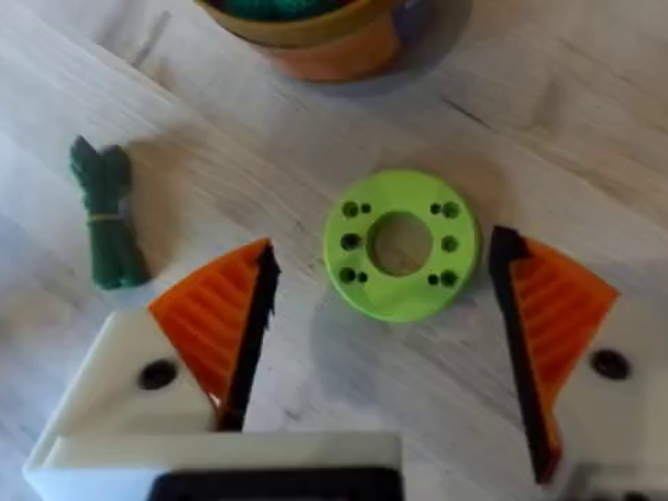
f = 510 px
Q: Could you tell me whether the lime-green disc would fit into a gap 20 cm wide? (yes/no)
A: Yes
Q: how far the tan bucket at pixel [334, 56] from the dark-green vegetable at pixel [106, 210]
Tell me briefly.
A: Roughly 18.3 cm.
